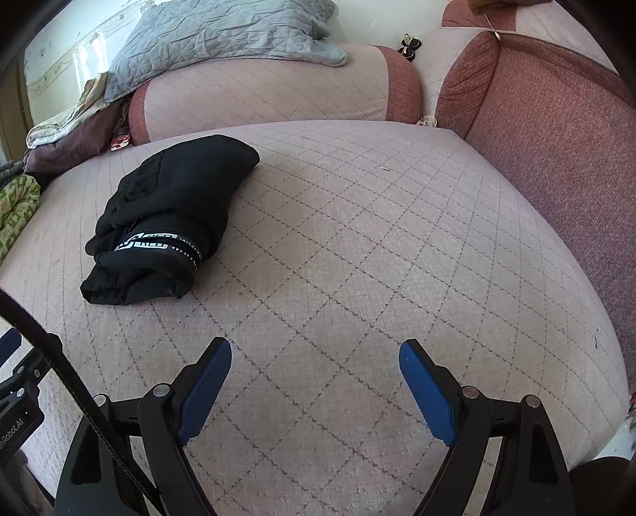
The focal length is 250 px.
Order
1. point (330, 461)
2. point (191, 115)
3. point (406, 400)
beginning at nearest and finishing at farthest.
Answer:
point (330, 461), point (406, 400), point (191, 115)

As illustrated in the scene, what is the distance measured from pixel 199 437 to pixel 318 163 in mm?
324

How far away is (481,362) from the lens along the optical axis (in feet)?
0.442

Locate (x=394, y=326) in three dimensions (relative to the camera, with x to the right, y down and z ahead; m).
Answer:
(0.053, 0.036, 0.157)

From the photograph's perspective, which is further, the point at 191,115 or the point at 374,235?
the point at 191,115

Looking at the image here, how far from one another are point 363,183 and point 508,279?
196mm

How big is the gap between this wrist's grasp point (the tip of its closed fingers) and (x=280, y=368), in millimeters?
32

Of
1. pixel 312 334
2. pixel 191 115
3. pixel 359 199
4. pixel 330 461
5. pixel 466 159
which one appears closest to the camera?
pixel 330 461

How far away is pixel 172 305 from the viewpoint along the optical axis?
16.8cm

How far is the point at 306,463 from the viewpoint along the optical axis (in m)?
0.102

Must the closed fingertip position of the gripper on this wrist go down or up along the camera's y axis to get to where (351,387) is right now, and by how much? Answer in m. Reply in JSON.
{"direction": "down", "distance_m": 0.031}

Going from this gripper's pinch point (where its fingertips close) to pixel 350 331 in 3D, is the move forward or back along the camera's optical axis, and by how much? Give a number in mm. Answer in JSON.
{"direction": "forward", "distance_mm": 27}

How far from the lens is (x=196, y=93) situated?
1.434ft

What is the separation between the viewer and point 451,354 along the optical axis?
5.56 inches

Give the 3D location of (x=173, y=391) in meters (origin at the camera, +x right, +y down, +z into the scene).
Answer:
(-0.048, 0.041, 0.067)

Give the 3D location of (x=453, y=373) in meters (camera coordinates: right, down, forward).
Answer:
(0.090, 0.066, 0.132)

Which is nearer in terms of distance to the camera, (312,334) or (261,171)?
(312,334)

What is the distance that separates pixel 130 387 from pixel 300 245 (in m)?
0.177

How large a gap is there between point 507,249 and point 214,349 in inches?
11.42

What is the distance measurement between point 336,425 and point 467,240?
0.210 meters

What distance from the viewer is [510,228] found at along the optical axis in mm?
237

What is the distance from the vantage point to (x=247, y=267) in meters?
0.192

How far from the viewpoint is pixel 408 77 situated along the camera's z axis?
1.469 feet

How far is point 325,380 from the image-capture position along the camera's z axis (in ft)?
0.442

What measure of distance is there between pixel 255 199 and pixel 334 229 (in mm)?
99

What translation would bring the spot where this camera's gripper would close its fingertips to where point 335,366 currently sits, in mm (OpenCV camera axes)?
(11, 20, 11)
